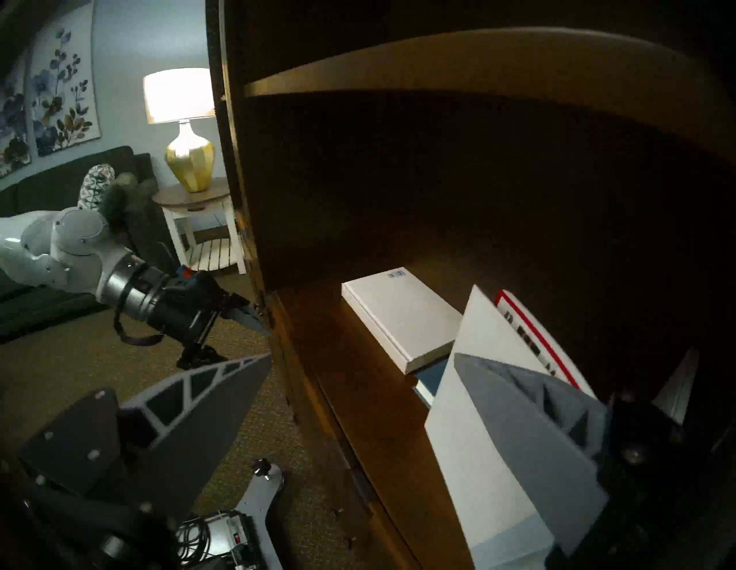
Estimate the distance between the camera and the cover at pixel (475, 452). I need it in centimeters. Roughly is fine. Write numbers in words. twenty-five centimetres
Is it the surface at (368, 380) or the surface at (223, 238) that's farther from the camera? the surface at (223, 238)
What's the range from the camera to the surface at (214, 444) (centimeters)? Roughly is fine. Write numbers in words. seven centimetres
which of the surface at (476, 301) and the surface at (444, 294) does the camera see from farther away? the surface at (444, 294)
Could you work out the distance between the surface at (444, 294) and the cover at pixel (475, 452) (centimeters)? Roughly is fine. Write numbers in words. thirty-three centimetres
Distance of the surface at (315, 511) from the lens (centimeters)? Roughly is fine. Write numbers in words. eighty-six centimetres
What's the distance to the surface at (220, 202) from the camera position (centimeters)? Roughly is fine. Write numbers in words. one hundred seventy-three centimetres
